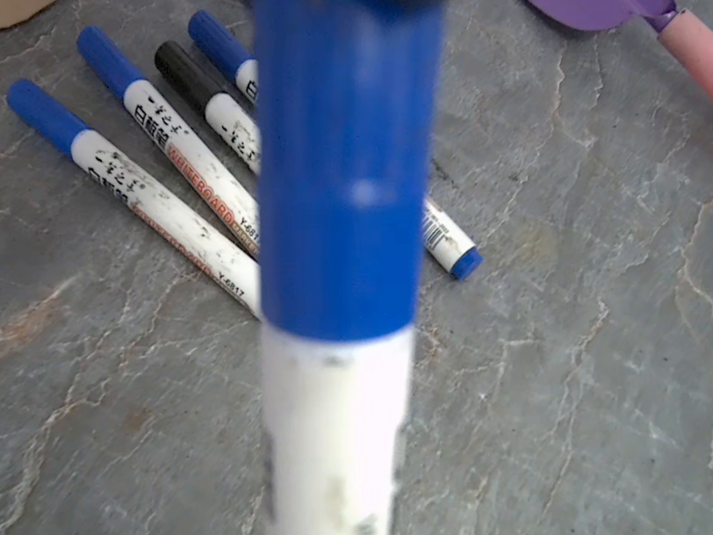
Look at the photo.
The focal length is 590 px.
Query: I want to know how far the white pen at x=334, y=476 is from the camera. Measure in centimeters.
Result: 4.9
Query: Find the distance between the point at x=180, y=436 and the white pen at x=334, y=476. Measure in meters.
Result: 0.149
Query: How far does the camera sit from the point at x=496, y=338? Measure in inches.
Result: 9.3
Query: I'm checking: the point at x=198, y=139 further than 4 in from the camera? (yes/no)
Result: yes
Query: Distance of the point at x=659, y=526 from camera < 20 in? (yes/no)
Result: yes
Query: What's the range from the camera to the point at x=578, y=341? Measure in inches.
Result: 9.6
